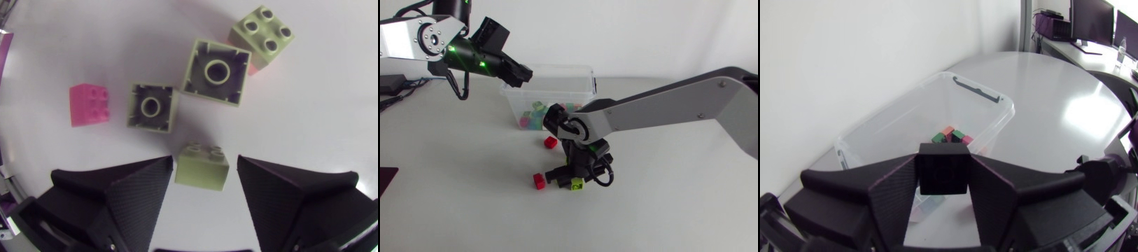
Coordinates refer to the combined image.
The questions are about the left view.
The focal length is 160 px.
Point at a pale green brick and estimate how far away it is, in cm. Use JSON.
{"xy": [202, 167], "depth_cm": 9.3}
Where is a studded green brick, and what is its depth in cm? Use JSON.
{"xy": [262, 35], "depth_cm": 8.2}
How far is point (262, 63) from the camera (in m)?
0.089
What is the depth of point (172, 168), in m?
0.122
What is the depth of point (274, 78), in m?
0.122
